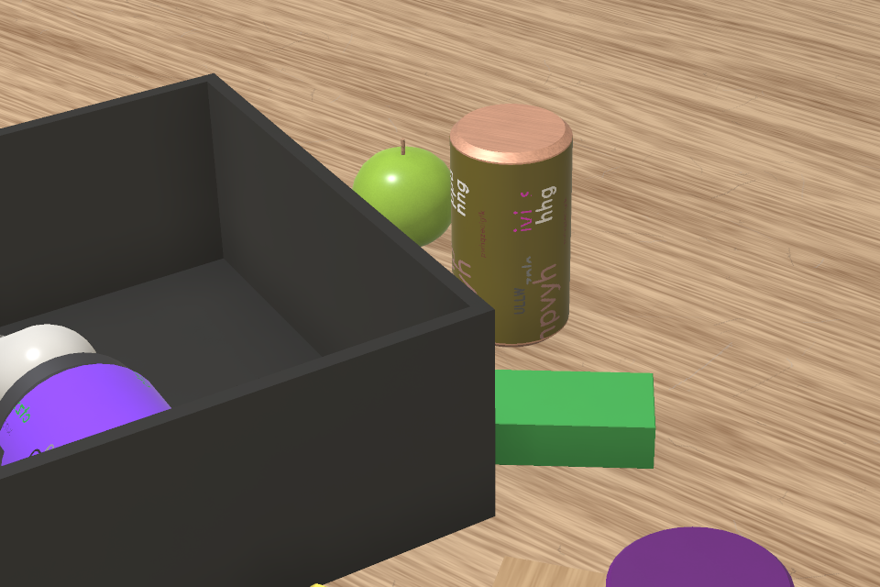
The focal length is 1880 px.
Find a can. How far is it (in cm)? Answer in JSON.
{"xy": [513, 216], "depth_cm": 100.1}
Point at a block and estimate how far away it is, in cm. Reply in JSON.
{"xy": [575, 418], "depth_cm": 94.6}
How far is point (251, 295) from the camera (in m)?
1.09
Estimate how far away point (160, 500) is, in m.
0.81
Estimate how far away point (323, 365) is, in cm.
82.4
